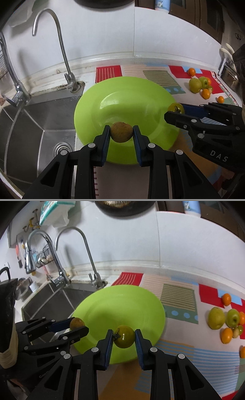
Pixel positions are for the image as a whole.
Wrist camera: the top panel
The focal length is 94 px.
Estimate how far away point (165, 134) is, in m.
0.147
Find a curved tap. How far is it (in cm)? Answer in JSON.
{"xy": [61, 46], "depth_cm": 17.4}
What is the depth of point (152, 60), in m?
0.336
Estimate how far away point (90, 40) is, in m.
0.260
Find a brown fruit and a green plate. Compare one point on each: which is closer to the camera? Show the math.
Brown fruit: pixel (121, 132), depth ≈ 10.3 cm
Green plate: pixel (122, 95), depth ≈ 22.9 cm
Comparison: 10.3 < 22.9
Closer: brown fruit
